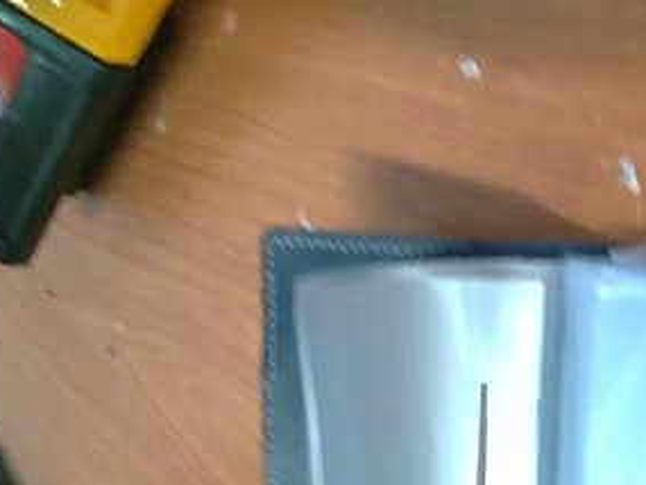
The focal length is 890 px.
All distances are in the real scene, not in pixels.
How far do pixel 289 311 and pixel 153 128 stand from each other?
0.143m

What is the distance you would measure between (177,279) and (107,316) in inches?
2.49

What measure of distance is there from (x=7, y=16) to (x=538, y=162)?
0.531ft

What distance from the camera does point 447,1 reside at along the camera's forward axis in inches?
7.76

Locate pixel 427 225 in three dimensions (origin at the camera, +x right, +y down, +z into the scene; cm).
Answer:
(2.5, -0.4, 20.7)

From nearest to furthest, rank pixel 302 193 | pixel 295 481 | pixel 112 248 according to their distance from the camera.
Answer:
pixel 295 481 → pixel 302 193 → pixel 112 248

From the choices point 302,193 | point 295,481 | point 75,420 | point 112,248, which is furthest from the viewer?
point 75,420

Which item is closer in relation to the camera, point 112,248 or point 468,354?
point 468,354

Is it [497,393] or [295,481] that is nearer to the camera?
[497,393]

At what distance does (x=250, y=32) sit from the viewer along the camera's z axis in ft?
0.868

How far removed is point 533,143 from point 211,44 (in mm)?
136

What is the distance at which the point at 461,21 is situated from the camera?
0.194m

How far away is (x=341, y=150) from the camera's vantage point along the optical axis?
233mm

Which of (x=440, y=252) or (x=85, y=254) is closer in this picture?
(x=440, y=252)

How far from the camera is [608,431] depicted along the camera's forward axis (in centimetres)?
15.4

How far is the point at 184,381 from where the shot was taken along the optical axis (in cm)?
31.4

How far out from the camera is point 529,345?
166 millimetres

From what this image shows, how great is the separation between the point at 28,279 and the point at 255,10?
0.737 feet

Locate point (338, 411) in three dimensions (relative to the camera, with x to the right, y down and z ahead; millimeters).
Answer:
(4, 35, 186)

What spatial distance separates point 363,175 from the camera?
22.6cm

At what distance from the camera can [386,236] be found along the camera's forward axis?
188mm

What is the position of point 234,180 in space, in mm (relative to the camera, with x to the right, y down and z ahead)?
(-26, -19, 277)

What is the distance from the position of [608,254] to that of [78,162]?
20.2 cm
